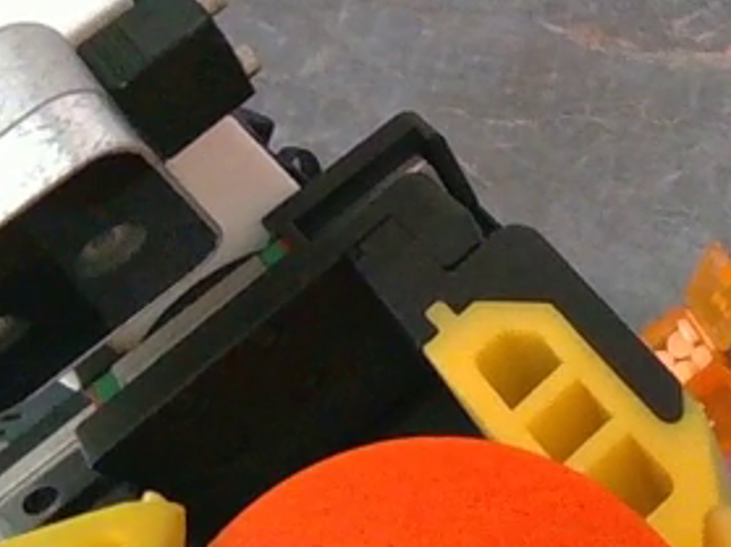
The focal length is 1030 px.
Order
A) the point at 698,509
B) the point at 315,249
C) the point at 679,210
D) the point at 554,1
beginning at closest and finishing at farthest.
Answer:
the point at 698,509 < the point at 315,249 < the point at 679,210 < the point at 554,1

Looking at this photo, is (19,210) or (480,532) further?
(19,210)

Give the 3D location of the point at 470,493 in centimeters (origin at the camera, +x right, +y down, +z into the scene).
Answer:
(0.9, 1.8, 8.7)

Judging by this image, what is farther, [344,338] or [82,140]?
[344,338]

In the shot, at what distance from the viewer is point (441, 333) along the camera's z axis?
15.6cm

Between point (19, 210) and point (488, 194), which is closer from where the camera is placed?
point (19, 210)

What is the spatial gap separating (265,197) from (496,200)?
1.022 ft

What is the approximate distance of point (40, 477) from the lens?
178 mm

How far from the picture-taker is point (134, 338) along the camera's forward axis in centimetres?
17.8

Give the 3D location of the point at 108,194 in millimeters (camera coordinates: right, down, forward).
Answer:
(-30, -9, 122)

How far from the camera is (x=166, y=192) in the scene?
5.09 inches

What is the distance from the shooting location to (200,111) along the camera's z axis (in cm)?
14.2

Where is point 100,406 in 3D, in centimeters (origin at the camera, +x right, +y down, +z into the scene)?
(-4.2, 2.1, 16.9)

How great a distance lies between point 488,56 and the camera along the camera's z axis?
50.1cm

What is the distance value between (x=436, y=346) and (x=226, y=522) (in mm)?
50

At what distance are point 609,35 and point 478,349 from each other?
0.345 meters

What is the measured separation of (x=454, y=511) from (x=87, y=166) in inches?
2.27

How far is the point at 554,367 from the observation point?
154 millimetres

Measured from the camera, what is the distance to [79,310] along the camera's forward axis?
0.138 m

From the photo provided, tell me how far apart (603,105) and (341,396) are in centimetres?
31.5

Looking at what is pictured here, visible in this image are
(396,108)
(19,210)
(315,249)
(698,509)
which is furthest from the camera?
(396,108)

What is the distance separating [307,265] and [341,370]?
2.0cm

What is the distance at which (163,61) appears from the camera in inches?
5.11
